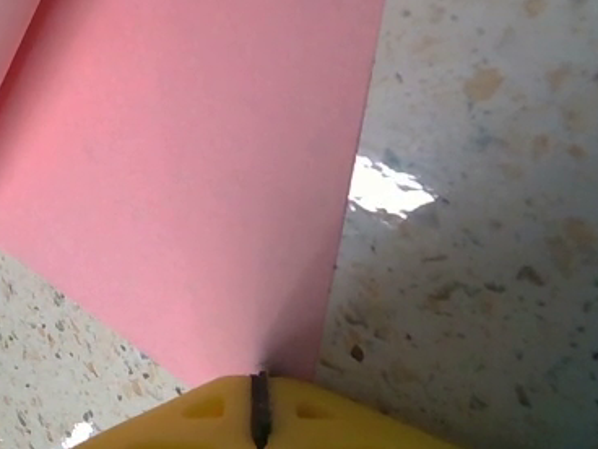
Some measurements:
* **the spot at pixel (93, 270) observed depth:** 113 millimetres.
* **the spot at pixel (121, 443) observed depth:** 71 millimetres.
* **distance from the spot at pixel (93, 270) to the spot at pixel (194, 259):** 28 millimetres.
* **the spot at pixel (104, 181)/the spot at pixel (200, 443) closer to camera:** The spot at pixel (200, 443).
